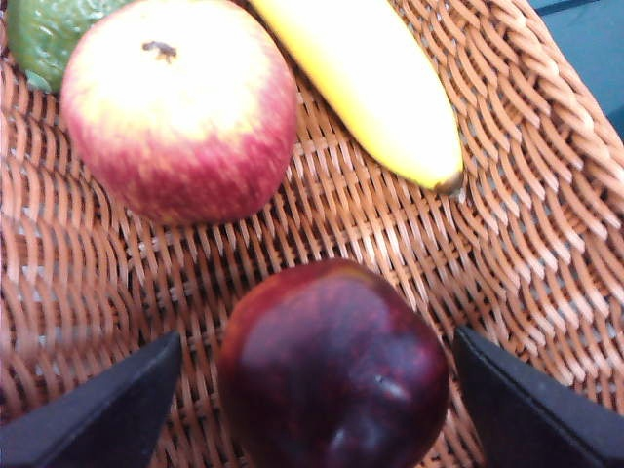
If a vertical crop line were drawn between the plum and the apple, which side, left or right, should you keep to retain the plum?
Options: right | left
right
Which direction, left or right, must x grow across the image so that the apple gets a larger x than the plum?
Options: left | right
left
